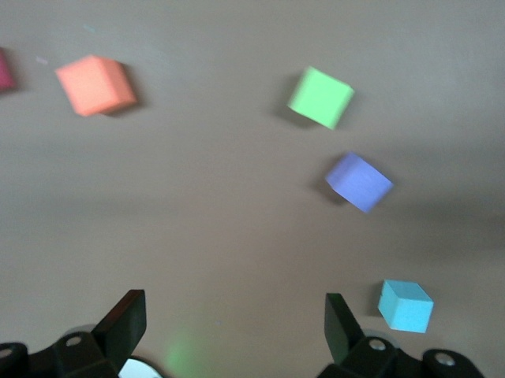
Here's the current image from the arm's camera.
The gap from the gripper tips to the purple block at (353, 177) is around 31.8 cm.
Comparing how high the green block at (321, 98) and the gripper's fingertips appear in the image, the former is higher.
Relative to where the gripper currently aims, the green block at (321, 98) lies 9.8 cm to the right and 16.6 cm up.
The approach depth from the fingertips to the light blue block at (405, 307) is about 31.8 cm.
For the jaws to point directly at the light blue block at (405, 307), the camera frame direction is down.
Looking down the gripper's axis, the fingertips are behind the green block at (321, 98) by 25.7 cm.
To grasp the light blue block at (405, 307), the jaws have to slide right.
